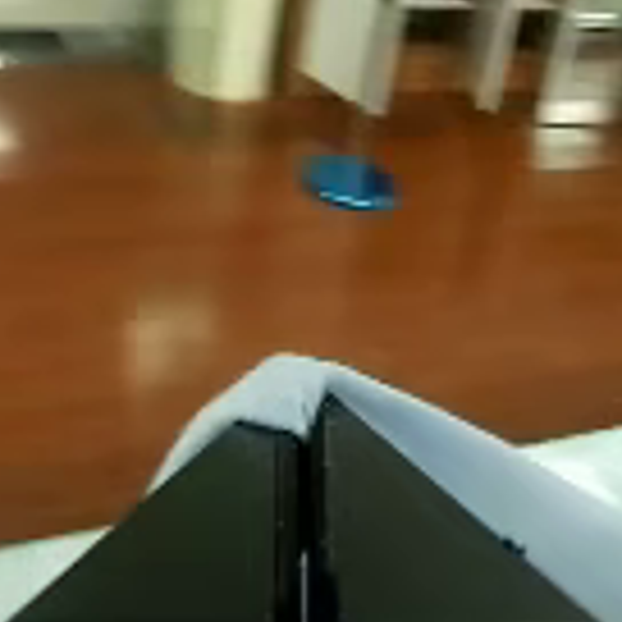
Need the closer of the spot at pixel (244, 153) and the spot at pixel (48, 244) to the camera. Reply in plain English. The spot at pixel (48, 244) is closer to the camera.
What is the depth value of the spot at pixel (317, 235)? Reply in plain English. It's about 2.10 meters away.
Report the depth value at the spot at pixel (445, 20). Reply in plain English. Approximately 2.77 meters.
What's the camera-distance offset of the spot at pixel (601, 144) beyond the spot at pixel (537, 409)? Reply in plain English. Depth difference is 0.87 meters.
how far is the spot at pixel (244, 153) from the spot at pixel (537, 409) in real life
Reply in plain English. roughly 0.89 meters
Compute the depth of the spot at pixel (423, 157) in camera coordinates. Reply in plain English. The depth is 2.42 meters.
